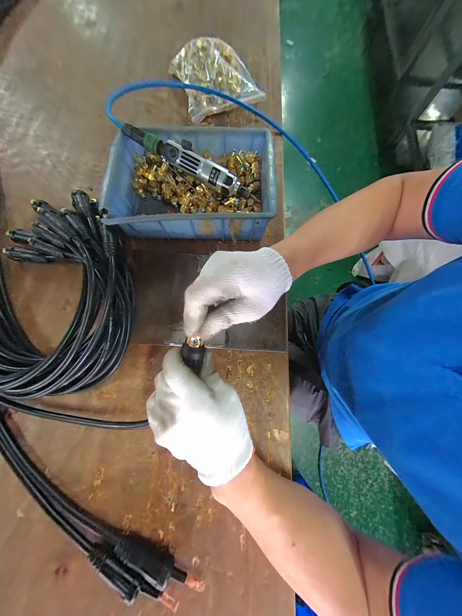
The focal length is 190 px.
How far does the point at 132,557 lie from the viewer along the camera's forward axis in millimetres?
255

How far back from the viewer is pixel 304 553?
0.212 meters

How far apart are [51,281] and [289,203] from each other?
1.351 metres

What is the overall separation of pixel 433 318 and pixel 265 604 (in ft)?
1.419

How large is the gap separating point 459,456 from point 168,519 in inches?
14.09

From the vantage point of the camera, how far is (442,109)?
5.111ft

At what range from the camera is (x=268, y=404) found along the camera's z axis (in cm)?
32.4

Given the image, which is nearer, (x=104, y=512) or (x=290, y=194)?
(x=104, y=512)

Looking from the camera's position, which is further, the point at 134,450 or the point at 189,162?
the point at 189,162

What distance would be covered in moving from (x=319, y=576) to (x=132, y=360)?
0.354m

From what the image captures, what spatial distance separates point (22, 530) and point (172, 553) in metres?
0.210

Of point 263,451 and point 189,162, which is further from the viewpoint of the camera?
point 189,162

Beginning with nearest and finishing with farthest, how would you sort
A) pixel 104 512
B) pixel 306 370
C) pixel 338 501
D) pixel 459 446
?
pixel 459 446, pixel 104 512, pixel 306 370, pixel 338 501

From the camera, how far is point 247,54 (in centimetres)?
56.6

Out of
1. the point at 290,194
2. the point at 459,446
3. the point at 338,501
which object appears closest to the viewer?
the point at 459,446

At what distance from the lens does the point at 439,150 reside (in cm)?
129.8

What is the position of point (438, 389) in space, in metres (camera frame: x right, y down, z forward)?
(0.214, 0.084, 0.201)

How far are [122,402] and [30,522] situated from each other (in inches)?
7.28

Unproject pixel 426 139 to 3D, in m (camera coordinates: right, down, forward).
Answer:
(1.371, -1.181, 1.359)

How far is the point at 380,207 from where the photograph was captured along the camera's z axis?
25.9 centimetres

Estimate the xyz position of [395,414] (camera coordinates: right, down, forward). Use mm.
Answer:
(201, 130, 237)

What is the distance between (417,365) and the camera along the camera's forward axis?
8.64 inches

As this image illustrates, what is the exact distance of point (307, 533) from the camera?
0.222 meters
